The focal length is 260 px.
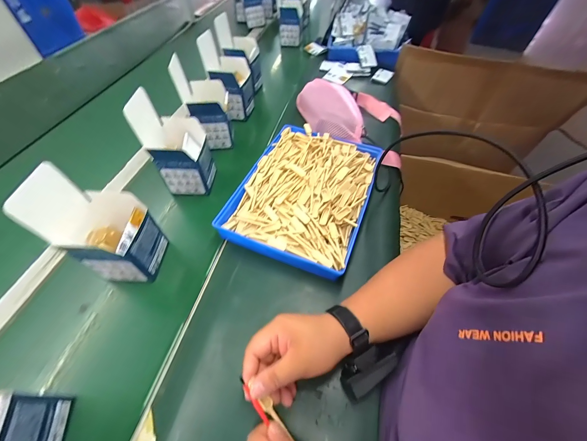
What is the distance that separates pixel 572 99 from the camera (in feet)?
2.553

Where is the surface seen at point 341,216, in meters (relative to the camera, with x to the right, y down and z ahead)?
(0.081, -0.007, 0.433)

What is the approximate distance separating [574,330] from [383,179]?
411mm

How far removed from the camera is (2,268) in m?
0.467

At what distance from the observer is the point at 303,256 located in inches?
15.79

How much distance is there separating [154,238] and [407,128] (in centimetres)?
98.5

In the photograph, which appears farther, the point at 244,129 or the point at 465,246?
the point at 244,129

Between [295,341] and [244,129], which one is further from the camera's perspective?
[244,129]

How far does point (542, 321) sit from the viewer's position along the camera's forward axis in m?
0.185

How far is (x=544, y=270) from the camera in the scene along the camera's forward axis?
209 millimetres

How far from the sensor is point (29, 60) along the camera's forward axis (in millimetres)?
1614

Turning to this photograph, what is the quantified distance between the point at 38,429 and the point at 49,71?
39.74 inches

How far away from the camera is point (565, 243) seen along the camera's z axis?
0.206m

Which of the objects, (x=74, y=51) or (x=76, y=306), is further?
(x=74, y=51)

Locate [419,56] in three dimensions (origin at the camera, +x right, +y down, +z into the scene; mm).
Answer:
(385, -500, 778)

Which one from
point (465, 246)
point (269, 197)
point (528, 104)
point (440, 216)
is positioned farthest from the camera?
point (440, 216)

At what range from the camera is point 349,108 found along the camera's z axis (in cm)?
60.2

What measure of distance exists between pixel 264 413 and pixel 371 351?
0.140 metres

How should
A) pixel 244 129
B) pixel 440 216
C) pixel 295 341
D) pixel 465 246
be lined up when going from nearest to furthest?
pixel 295 341
pixel 465 246
pixel 244 129
pixel 440 216

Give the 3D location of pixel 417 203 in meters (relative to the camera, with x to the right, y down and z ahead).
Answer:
(0.505, -0.070, 1.043)

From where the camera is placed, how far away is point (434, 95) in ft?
2.860

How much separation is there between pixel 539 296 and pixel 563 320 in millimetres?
25

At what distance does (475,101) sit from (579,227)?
0.856 meters
